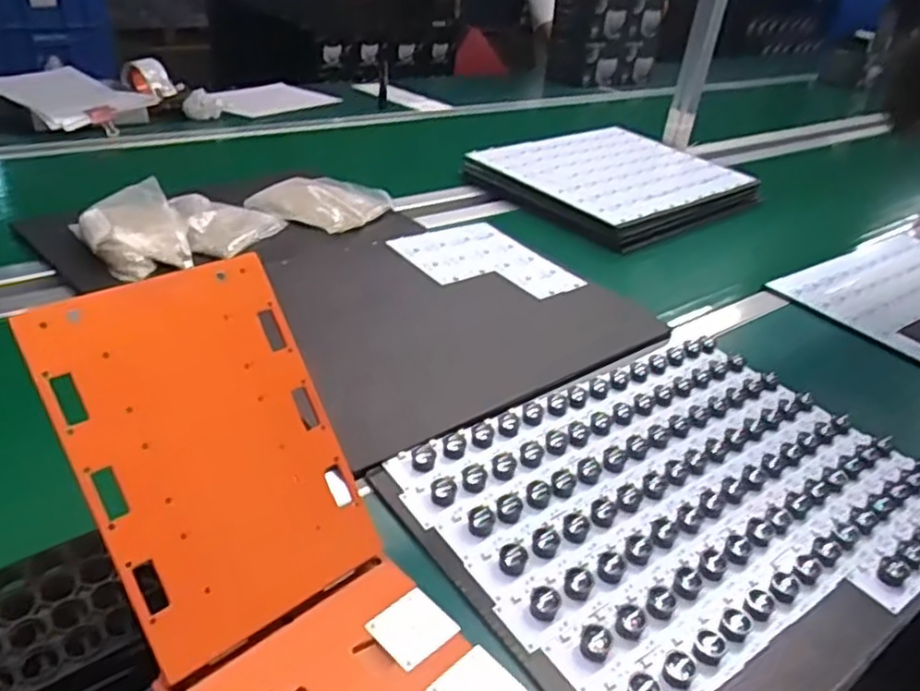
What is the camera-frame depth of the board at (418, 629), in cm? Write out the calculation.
Edges: (385, 651), (440, 607)
Physical size across the view: about 4.7 cm
Apparent size = sqrt((440 - 385)^2 + (651 - 607)^2) = 70 px
Focal length: about 710 px
Depth = focal length * physical size / apparent size = 710 * 4.7 / 70 = 47.7 cm
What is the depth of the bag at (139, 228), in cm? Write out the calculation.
Edges: (130, 185), (183, 269)
Physical size across the view: about 12.9 cm
Apparent size = sqrt((183 - 130)^2 + (269 - 185)^2) = 99 px
Depth = focal length * physical size / apparent size = 710 * 12.9 / 99 = 92.5 cm
